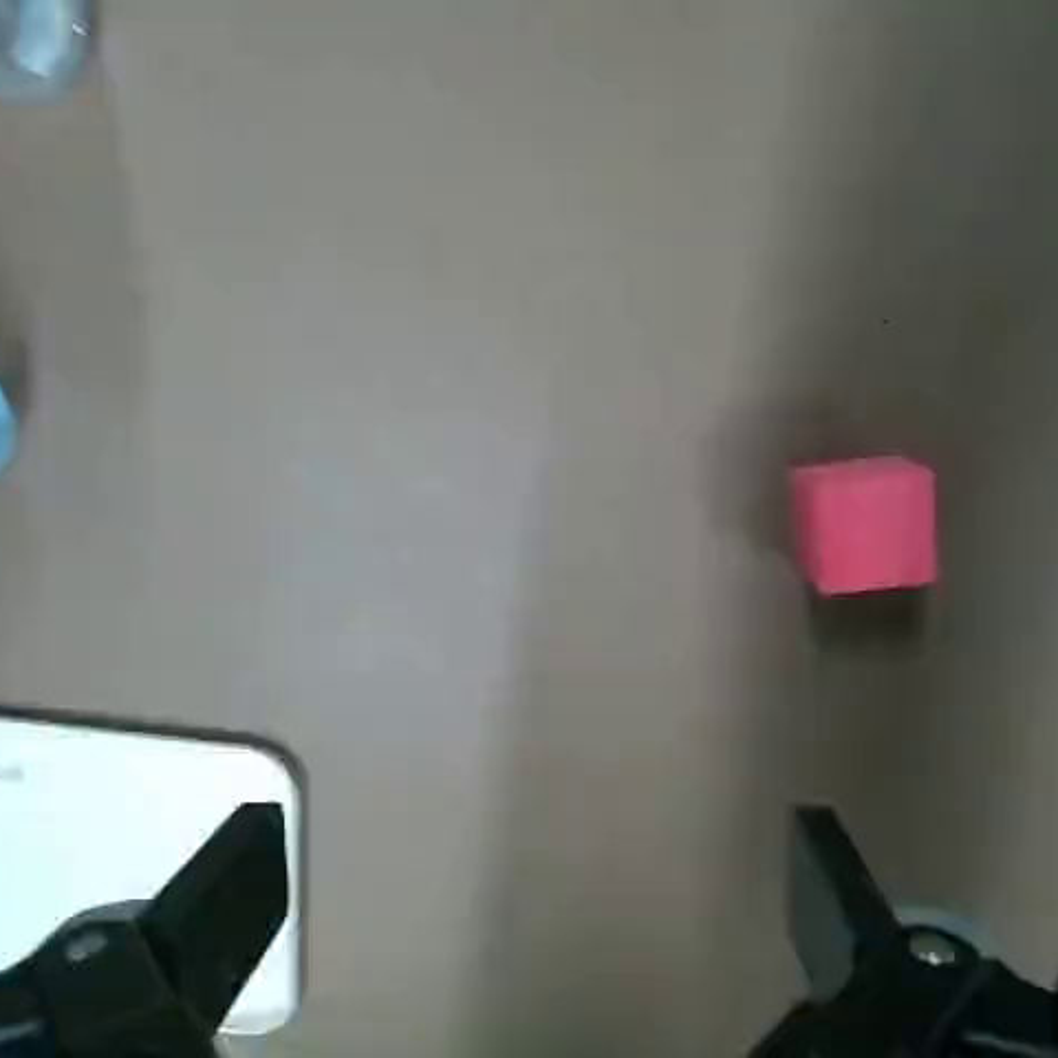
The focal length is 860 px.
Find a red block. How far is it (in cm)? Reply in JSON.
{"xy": [865, 512], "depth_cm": 43.5}
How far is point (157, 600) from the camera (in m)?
0.528
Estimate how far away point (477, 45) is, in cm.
45.0
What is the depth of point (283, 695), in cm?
53.9
